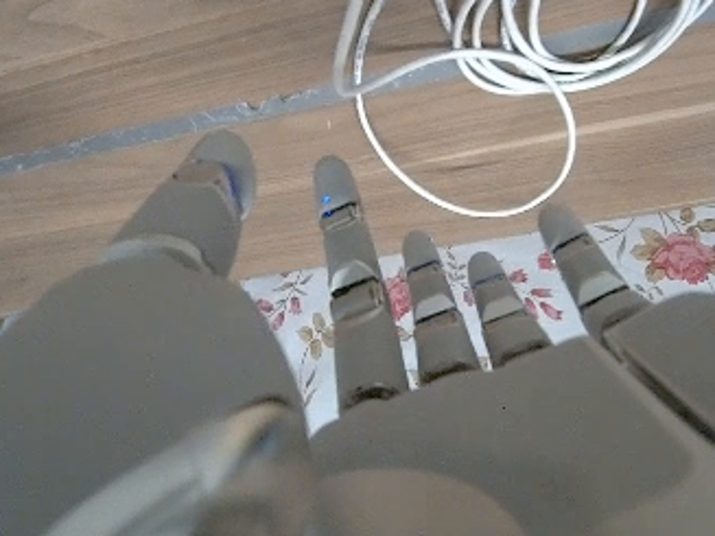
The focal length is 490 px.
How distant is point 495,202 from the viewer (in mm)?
487

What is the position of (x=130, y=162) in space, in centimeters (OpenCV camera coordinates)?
(-18.4, -7.9, 40.3)

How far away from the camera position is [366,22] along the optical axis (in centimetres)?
28.8

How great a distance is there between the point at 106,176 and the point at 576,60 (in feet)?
1.241

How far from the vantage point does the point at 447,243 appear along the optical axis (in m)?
0.564

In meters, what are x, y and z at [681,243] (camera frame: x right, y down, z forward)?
(0.350, -0.024, 0.507)

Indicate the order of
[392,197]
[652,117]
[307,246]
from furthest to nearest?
[307,246] > [392,197] > [652,117]

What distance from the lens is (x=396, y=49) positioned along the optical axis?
1.024ft

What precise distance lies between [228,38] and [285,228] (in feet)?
0.757

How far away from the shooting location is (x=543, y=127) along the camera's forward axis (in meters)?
0.389

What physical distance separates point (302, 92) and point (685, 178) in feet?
1.282

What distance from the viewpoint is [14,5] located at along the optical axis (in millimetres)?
275

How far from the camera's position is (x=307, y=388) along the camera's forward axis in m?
0.554

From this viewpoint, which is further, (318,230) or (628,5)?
(318,230)

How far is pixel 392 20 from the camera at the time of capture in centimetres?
29.3

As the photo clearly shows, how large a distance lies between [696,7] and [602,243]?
0.297 metres

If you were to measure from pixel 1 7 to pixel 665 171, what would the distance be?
1.748 feet

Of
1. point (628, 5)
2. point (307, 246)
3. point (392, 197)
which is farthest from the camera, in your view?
point (307, 246)

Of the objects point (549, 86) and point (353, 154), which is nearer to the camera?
point (549, 86)

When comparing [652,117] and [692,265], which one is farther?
[692,265]

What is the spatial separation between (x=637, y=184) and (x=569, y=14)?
0.805 feet

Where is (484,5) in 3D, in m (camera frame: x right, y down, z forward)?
(0.073, -0.138, 0.271)

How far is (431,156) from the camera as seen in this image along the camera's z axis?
1.364 ft
